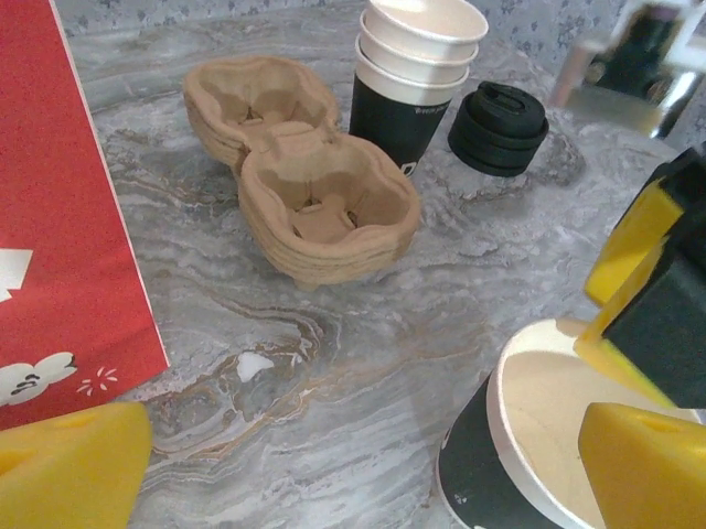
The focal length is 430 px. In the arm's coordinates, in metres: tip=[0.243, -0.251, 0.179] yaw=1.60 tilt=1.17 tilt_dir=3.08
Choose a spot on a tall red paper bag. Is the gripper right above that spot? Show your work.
Tall red paper bag: at (79, 338)
Going straight down, the gripper lands: below the image
Offset right in the image ~ -0.106 m
Offset up in the image ~ 0.062 m
Image right, in the arm's axes = (cos(yaw), sin(yaw)) = (cos(1.60), sin(1.60)) = (-0.029, 1.000)
Image up, in the arm's axes = (-sin(yaw), cos(yaw)) = (-1.000, -0.029)
Move = offset right * image right + offset up * image up = -0.106 * (-0.029, 1.000) + 0.062 * (-1.000, -0.029) = (-0.059, -0.108) m
Target = tip + move = (0.243, -0.251) + (-0.059, -0.108) = (0.184, -0.359) m
Length of the move = sqrt((-0.059)**2 + (-0.108)**2) = 0.123 m
Lined up (within 0.02 m)? 0.123 >= 0.02, so no
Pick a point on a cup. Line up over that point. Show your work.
Cup: at (395, 110)
Going straight down, the gripper lands: below the image
Offset right in the image ~ 0.039 m
Offset up in the image ~ 0.260 m
Image right, in the arm's axes = (cos(yaw), sin(yaw)) = (cos(1.60), sin(1.60)) = (-0.029, 1.000)
Image up, in the arm's axes = (-sin(yaw), cos(yaw)) = (-1.000, -0.029)
Move = offset right * image right + offset up * image up = 0.039 * (-0.029, 1.000) + 0.260 * (-1.000, -0.029) = (-0.261, 0.031) m
Target = tip + move = (0.243, -0.251) + (-0.261, 0.031) = (-0.018, -0.220) m
Length of the move = sqrt((-0.261)**2 + 0.031**2) = 0.263 m
Lined up to begin with (within 0.02 m)? 0.263 >= 0.02, so no
